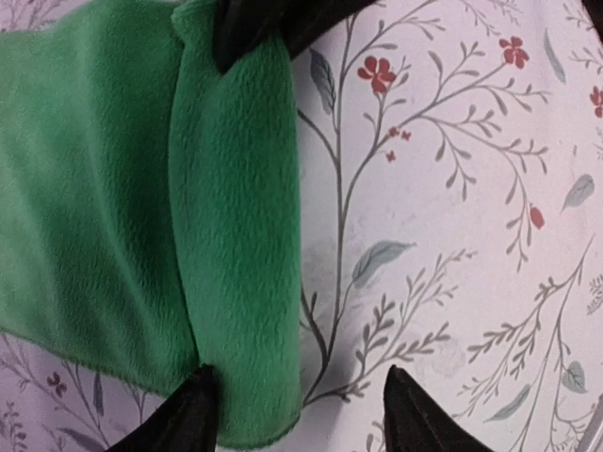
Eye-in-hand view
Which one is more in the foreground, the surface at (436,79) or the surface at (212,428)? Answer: surface at (212,428)
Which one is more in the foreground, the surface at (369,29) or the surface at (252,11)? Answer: surface at (252,11)
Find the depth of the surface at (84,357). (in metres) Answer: 0.108
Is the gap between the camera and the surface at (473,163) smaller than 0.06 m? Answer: no
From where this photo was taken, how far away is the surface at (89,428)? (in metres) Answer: 0.117
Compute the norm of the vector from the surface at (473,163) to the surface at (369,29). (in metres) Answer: 0.069
